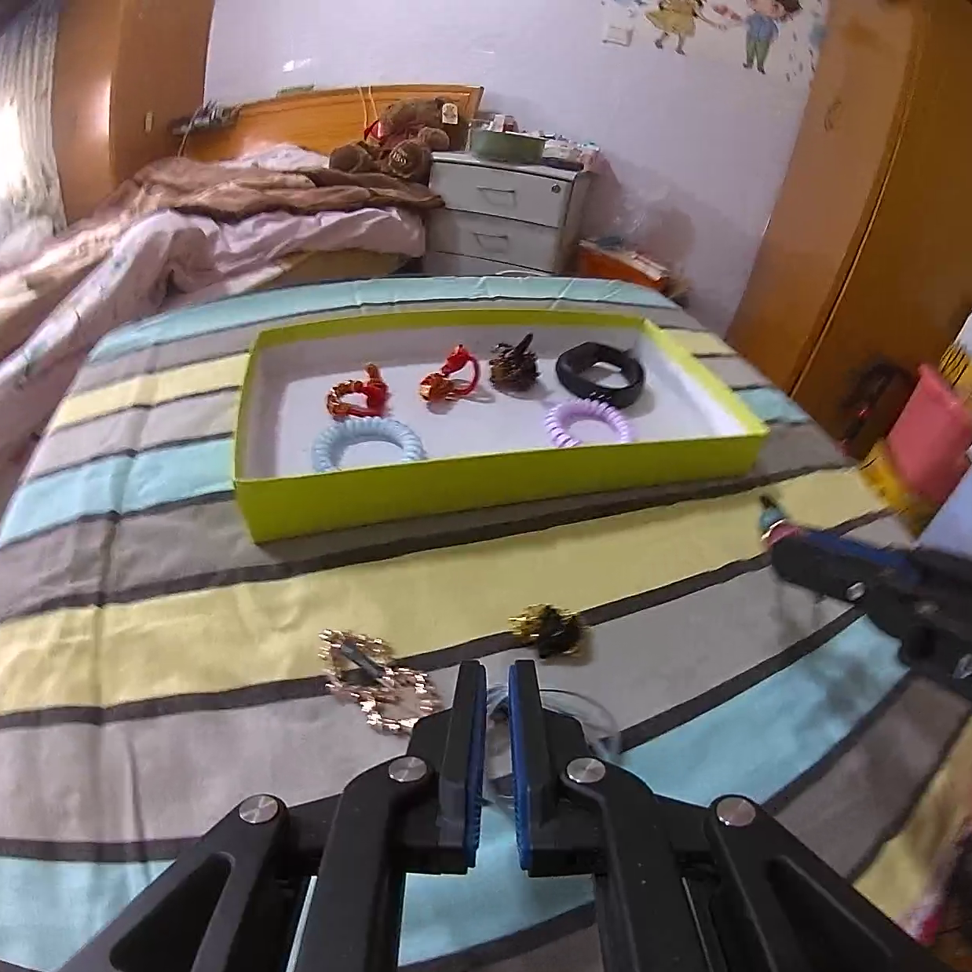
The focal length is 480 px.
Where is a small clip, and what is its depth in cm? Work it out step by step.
Pixel: (552, 629)
Opposite edges: (510, 632), (584, 632)
Apparent size = 584 - 510 = 74 px
Physical size ≈ 2.7 cm
Distance = focal length × physical size / apparent size = 480 × 2.7 / 74 = 17.5 cm
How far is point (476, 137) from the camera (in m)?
0.931
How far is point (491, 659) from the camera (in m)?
0.172
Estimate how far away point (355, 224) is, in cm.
86.5
